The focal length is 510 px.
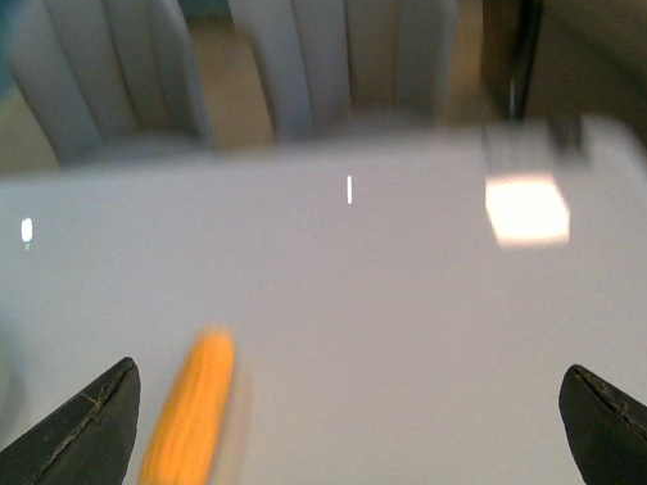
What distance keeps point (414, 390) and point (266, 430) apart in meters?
0.130

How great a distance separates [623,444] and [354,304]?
1.410 ft

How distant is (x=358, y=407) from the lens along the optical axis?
1.397 ft

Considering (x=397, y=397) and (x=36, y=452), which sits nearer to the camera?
(x=36, y=452)

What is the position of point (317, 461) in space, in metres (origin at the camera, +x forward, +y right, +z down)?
(0.394, -0.005, 0.172)

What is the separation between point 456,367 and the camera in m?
0.450

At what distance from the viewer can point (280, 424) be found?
418 millimetres

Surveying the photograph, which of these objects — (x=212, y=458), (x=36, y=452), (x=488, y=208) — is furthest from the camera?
(x=488, y=208)

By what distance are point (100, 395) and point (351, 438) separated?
355 millimetres

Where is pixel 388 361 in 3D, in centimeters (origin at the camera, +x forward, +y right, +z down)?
(45.9, 5.8, 10.7)

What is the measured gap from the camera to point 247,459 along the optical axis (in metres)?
0.397

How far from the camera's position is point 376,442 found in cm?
40.4

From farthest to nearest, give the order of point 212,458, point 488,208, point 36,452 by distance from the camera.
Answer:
point 488,208 > point 212,458 > point 36,452

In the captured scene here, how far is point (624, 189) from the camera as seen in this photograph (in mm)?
608

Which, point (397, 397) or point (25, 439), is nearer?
point (25, 439)

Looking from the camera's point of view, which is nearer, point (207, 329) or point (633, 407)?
point (633, 407)

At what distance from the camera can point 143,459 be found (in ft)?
1.229

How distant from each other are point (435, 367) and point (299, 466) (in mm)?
147

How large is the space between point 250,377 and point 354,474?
125 mm

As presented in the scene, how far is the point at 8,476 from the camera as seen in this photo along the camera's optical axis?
65mm

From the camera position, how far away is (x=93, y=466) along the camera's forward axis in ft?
0.258

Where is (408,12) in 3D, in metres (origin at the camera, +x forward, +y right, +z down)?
(1.131, 0.184, -0.498)

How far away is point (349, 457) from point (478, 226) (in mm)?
308
